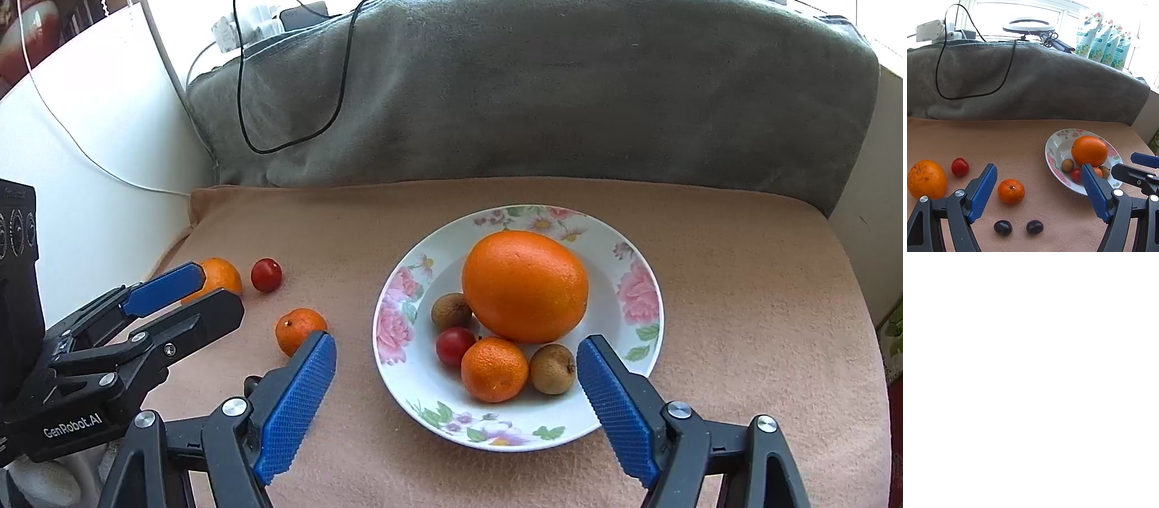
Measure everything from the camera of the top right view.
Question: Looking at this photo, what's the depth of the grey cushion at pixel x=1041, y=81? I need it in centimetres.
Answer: Approx. 28 cm.

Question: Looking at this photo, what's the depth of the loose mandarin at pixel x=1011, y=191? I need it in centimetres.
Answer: Approx. 17 cm.

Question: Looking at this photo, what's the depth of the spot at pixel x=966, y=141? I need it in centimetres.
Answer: Approx. 27 cm.

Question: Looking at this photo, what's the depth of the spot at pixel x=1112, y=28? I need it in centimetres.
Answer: Approx. 37 cm.

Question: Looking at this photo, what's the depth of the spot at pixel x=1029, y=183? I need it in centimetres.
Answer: Approx. 22 cm.

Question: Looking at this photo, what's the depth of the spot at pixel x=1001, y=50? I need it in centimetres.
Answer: Approx. 24 cm.

